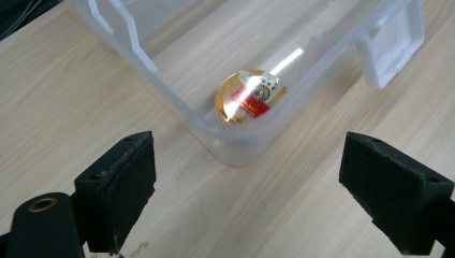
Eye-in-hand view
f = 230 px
Prompt: What's the minimum gripper opening that fits around the round gold candy tin at pixel <251, 90>, in centimetres?
Response: 6.6 cm

Prompt: Could you check which is nearer to the camera, the round gold candy tin at pixel <251, 90> or the box at pixel <190, 41>?
Response: the round gold candy tin

